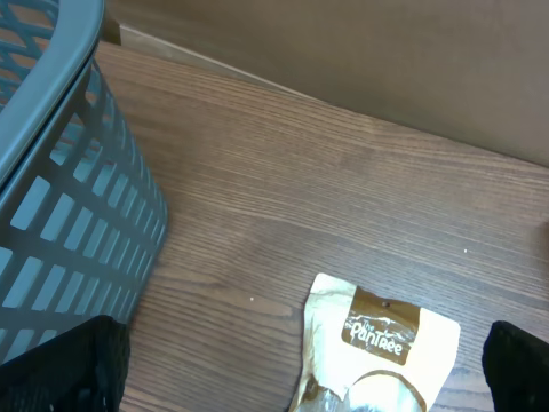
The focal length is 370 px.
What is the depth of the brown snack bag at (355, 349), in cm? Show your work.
True size ≈ 14.8 cm
Opposite edges: (303, 342), (452, 363)
Size in pixels = sqrt((452 - 303)^2 + (363 - 342)^2) = 150 px
Depth = focal length * true size / size in pixels = 370 * 14.8 / 150 = 36.5 cm
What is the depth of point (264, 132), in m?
0.467
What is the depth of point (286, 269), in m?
0.405
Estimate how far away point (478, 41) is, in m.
0.349
